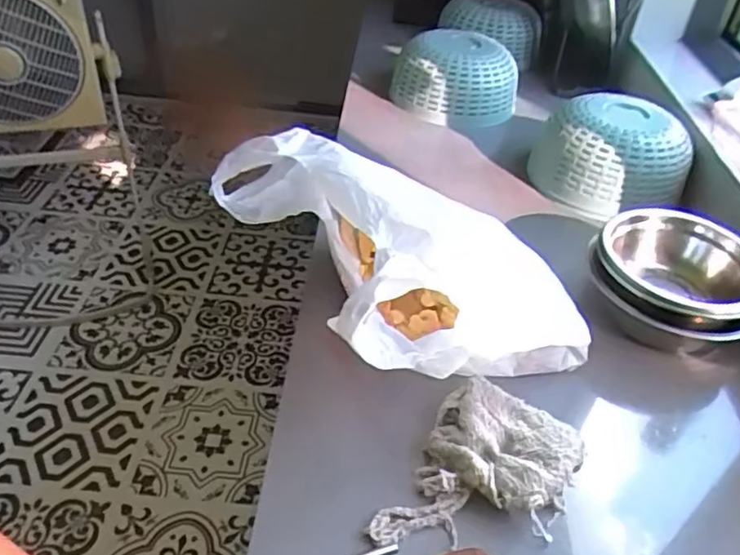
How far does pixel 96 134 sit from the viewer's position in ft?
8.530

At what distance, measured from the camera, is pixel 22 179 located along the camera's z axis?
2401 mm

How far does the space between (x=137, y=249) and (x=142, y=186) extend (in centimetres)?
48.8

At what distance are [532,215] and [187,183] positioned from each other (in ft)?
5.706

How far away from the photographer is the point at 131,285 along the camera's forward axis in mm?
1937

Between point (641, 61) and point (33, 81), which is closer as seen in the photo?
point (641, 61)

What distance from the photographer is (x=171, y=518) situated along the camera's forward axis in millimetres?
1386

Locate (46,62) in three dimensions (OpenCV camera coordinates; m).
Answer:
(-0.755, -0.503, 1.491)

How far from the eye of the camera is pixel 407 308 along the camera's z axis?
700 millimetres

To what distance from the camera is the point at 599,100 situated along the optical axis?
970 millimetres

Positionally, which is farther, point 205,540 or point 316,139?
point 205,540

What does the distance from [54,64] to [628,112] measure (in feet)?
4.221

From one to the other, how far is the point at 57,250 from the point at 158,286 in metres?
0.381

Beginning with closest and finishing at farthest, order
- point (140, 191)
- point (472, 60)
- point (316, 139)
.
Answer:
point (316, 139), point (472, 60), point (140, 191)

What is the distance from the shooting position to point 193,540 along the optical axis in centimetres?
134.9

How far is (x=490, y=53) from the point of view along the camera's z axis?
1.104m

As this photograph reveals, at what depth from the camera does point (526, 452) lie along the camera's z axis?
0.583 metres

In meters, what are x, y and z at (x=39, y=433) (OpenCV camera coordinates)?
(-0.796, 0.377, 1.526)

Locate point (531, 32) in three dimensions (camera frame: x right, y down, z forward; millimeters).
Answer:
(325, -494, 1266)

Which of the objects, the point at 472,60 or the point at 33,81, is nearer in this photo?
the point at 472,60

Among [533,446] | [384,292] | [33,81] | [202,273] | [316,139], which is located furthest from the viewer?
[202,273]

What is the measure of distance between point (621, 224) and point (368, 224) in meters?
0.398

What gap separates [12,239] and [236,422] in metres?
1.081
